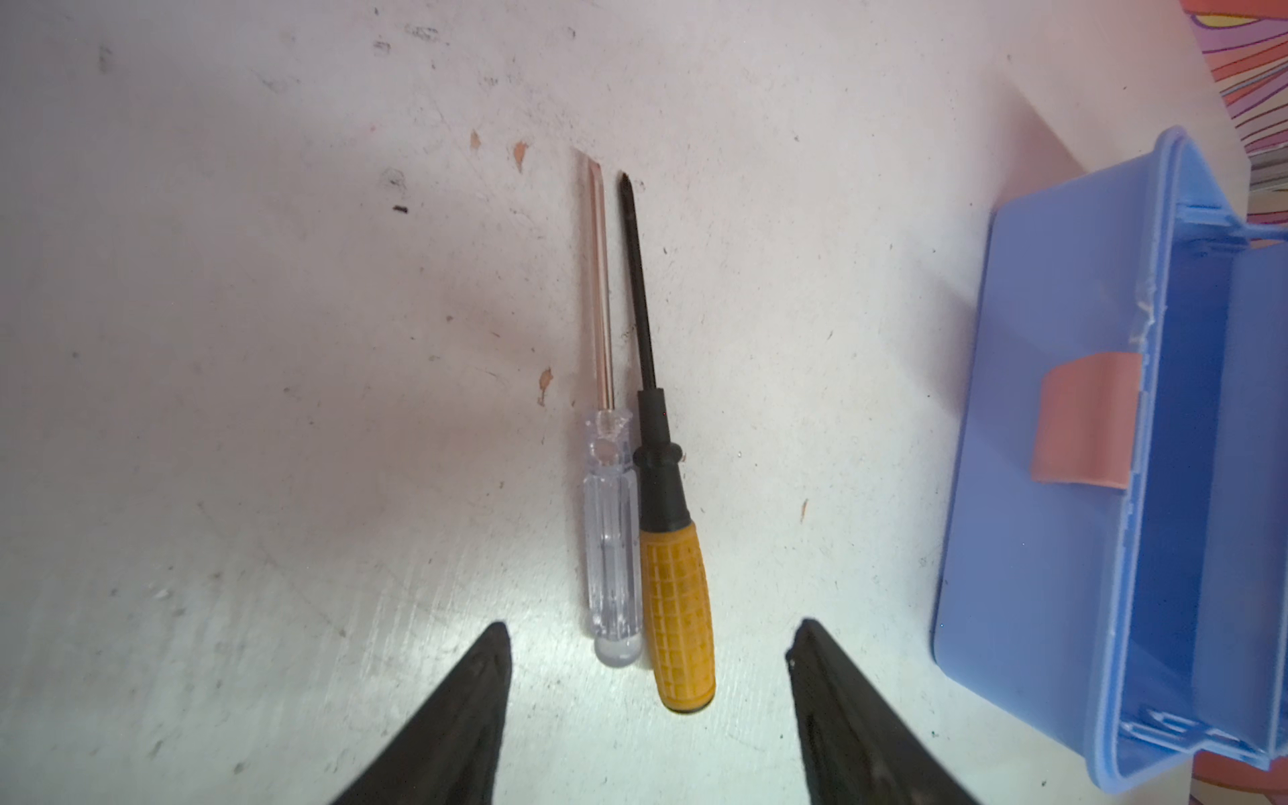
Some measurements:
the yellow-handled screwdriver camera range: 14.0 cm
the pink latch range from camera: 17.5 cm
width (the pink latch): 3.9 cm
